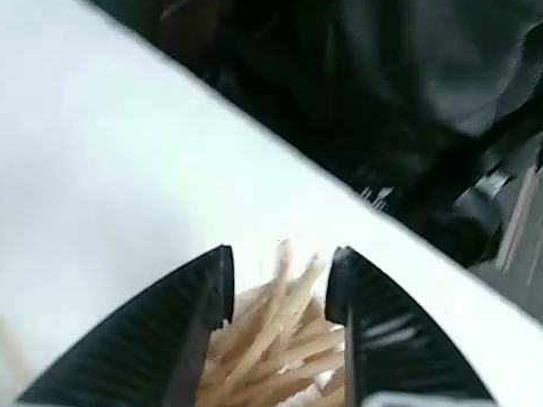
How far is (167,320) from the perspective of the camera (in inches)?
4.11

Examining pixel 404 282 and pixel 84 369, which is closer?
pixel 84 369

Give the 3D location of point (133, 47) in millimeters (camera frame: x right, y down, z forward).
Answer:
(-130, -147, 479)

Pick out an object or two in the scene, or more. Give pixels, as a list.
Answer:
- chopsticks (262, 358)

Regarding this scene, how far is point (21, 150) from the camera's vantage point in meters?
0.398

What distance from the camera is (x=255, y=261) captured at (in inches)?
15.94

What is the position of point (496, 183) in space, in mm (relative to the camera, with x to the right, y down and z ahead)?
(286, -26, 672)

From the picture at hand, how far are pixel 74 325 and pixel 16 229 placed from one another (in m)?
0.083

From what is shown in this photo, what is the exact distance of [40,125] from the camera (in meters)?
0.414

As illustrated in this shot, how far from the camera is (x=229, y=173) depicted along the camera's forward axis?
1.441 feet

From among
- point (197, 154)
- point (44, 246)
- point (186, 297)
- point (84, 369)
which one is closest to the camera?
point (84, 369)

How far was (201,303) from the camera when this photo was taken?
0.369 ft

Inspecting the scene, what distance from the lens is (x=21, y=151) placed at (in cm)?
39.8

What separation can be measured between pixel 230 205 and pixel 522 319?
0.848 feet

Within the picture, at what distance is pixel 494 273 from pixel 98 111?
1.180m

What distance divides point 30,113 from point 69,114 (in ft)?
0.098

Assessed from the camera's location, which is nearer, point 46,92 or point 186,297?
point 186,297

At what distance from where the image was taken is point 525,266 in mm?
1394
